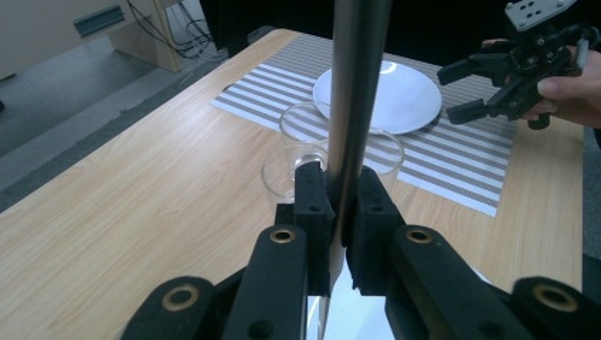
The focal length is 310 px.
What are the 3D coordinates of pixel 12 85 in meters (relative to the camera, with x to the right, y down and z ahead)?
(-1.578, -0.459, 1.667)

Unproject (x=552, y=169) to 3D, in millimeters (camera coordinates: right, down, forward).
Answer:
(326, -1, 397)

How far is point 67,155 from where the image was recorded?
1.30 metres

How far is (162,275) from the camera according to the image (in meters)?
0.32

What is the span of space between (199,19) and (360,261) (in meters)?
2.12

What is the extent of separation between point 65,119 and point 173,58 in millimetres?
603

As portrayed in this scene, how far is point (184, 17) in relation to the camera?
1850 millimetres

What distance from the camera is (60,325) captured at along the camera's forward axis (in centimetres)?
28.8

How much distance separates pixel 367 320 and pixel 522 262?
6.93 inches

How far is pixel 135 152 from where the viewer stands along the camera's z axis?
0.44m

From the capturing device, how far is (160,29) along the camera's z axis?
1554 millimetres

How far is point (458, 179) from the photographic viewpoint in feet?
1.28

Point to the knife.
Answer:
(355,106)

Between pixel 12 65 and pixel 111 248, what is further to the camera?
pixel 12 65

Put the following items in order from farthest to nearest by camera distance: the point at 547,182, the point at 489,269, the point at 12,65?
the point at 12,65, the point at 547,182, the point at 489,269

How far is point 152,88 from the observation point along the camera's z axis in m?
1.62

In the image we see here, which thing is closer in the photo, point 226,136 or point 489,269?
point 489,269

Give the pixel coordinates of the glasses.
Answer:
(282,170)

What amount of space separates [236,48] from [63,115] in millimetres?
904
